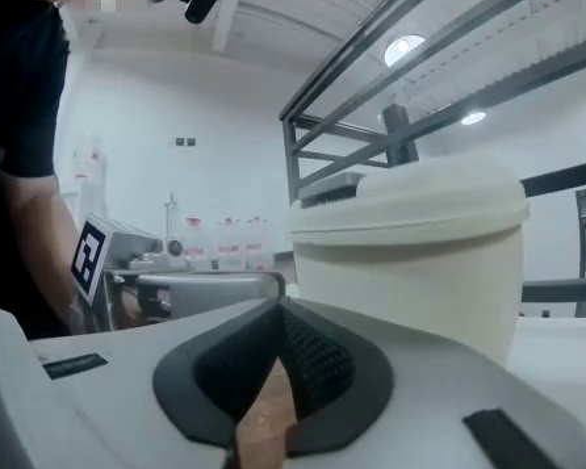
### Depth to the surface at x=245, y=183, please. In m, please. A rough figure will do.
2.3 meters

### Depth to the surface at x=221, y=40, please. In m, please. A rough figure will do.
1.8 meters

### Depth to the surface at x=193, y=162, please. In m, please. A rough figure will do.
2.1 meters

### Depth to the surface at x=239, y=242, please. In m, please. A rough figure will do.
2.2 meters

